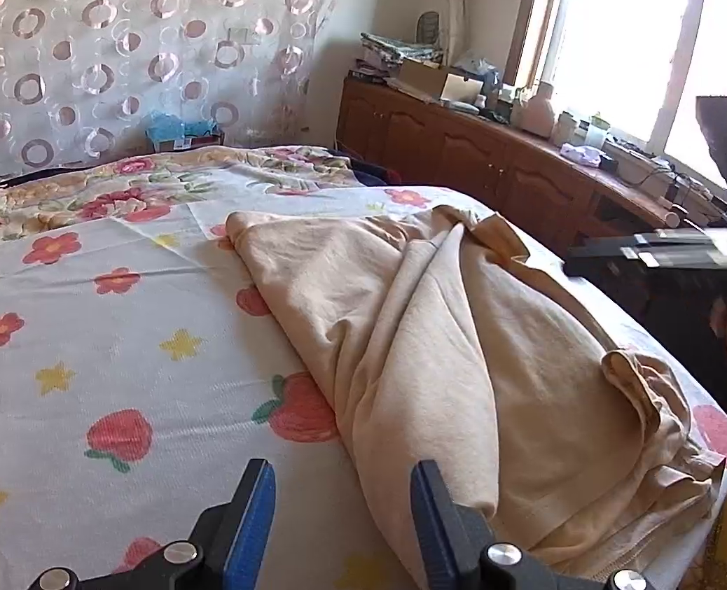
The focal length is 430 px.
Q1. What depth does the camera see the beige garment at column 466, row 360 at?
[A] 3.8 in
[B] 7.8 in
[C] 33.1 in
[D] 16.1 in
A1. B

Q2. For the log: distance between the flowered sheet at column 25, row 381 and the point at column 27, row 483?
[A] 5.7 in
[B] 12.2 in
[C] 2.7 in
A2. C

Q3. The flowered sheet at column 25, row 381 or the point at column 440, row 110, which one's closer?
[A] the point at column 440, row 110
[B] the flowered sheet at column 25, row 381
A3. B

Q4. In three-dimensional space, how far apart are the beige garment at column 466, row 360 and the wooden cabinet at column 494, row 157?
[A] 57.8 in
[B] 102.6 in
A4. A

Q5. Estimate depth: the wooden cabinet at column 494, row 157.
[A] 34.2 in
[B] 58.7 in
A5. B

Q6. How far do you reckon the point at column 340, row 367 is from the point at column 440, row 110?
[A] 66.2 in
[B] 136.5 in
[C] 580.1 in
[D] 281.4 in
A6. A

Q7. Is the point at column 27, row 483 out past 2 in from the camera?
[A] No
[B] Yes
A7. B

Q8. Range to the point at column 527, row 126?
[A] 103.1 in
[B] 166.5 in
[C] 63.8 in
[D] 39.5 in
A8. C

